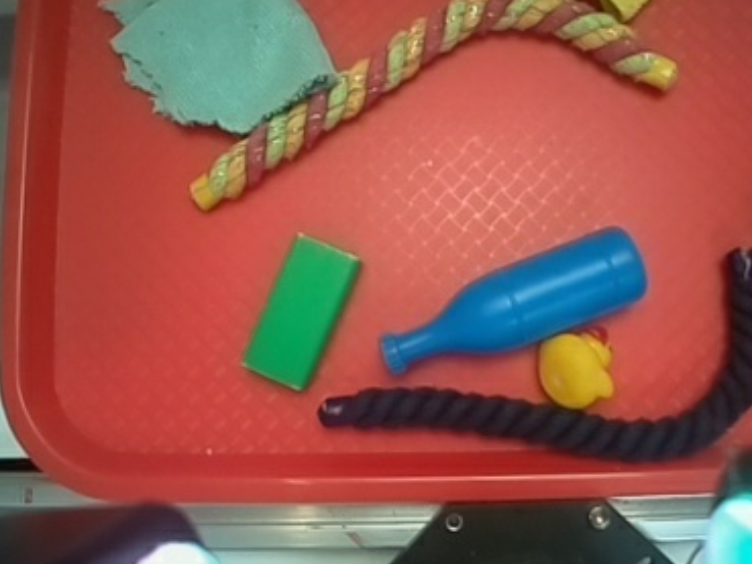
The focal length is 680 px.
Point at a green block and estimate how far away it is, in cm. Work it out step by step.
Position in the image: (304, 314)
Endpoints: (271, 381), (331, 245)
Size in pixels = sqrt((331 - 271)^2 + (381 - 245)^2) = 149 px
Real size ≈ 6.3 cm
Depth = focal length * real size / size in pixels = 680 * 6.3 / 149 = 28.8 cm
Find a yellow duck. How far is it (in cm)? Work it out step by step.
Position in the image: (571, 367)
Endpoints: (572, 332), (577, 407)
Size in pixels = sqrt((577 - 572)^2 + (407 - 332)^2) = 75 px
Real size ≈ 3.2 cm
Depth = focal length * real size / size in pixels = 680 * 3.2 / 75 = 29.0 cm
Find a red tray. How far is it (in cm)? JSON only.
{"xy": [467, 457], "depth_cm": 28.7}
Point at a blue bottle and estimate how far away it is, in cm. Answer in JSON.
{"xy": [518, 302], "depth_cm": 27.6}
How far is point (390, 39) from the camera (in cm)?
30.7
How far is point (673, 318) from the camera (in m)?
0.299
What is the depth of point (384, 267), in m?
0.299
